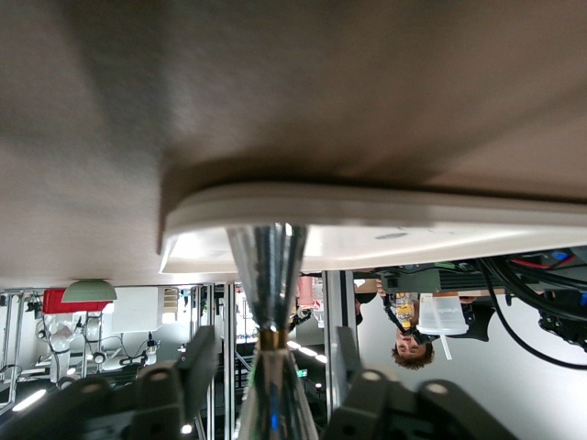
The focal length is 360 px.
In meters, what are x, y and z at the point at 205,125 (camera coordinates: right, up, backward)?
(-0.018, 0.020, -0.071)

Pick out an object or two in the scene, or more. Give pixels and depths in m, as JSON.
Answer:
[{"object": "vessel", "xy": [266, 266], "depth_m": 0.138}]

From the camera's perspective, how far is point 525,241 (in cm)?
21.4

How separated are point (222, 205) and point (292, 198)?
0.02 m

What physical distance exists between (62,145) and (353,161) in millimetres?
69

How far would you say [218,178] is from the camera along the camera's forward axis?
0.345ft

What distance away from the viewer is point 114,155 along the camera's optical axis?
84mm

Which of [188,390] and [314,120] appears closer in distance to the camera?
[314,120]

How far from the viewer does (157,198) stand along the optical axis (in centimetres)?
12.4

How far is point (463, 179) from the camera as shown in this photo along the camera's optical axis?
116 millimetres

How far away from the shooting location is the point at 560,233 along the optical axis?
0.575 feet

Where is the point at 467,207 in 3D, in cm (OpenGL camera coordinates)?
(6.0, 0.6, -12.5)

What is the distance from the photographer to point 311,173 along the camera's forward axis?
10.4cm

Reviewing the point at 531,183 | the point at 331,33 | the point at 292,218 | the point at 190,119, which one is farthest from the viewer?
the point at 531,183

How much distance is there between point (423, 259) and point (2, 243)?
304mm

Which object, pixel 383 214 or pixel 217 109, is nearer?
pixel 217 109

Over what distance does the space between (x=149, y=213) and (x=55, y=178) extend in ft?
0.16

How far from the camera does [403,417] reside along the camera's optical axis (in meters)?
0.10
